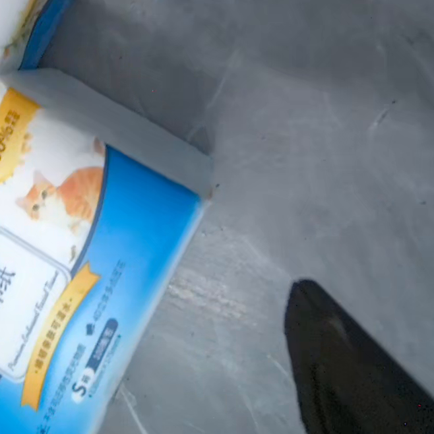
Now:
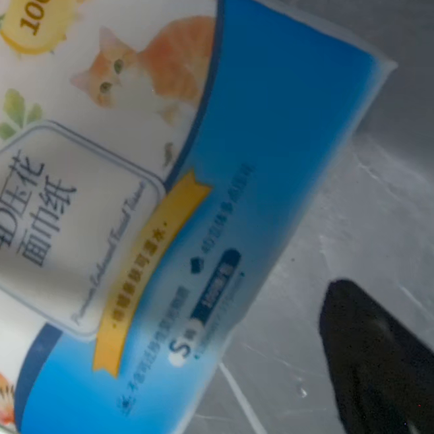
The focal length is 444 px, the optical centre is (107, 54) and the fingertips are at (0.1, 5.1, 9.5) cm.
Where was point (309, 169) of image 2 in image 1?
[158, 267]
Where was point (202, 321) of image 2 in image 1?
[93, 369]
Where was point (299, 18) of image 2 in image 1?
[157, 168]
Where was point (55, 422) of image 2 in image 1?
out of view
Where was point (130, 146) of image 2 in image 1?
[49, 246]
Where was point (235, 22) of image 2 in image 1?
[115, 171]
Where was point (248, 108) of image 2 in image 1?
[121, 226]
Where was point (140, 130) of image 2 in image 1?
[56, 236]
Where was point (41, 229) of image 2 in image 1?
out of view
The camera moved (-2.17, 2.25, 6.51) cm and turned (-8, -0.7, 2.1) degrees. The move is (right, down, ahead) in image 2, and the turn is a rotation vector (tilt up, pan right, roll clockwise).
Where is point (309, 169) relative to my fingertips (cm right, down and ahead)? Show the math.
Match in image 1: (158, 267)
Lens distortion: small
With the camera's turn undone = (158, 267) rotated by (8, 0.7, -2.1) degrees = (167, 193)
Disparity in x = 167 − 309 = -142 px
Pixels from centre = 167 − 107 = 60 px
Depth = (focal length × move right − pixels from centre × move ahead) / disparity = (444 × (-2.17) − 60 × 6.51) / (-142) = (-963.48 − 390.6) / (-142) = -1354.08 / (-142) = 9.5 cm
Right of the camera ≈ 4.3 cm
Down from the camera ≈ 2.3 cm
Offset = (right, down, depth) − fingertips = (4.3, 2.3, 9.5) − (0.1, 5.1, 9.5) = (4.2, -2.8, 0.0) cm
Would the fingertips close on that exact spot? no
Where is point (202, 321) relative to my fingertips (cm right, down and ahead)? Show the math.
Match in image 1: (93, 369)
Lens distortion: small
With the camera's turn undone = (93, 369) rotated by (8, 0.7, -2.1) degrees = (109, 284)
Disparity in x = 109 − 202 = -93 px
Pixels from centre = 109 − 107 = 2 px
Depth = (focal length × move right − pixels from centre × move ahead) / disparity = (444 × (-2.17) − 2 × 6.51) / (-93) = (-963.48 − 13.02) / (-93) = -976.5 / (-93) = 10.5 cm
Right of the camera ≈ 2.2 cm
Down from the camera ≈ 5.9 cm
Offset = (right, down, depth) − fingertips = (2.2, 5.9, 10.5) − (0.1, 5.1, 9.5) = (2.1, 0.8, 1.0) cm
Would the fingertips close on that exact spot? maybe
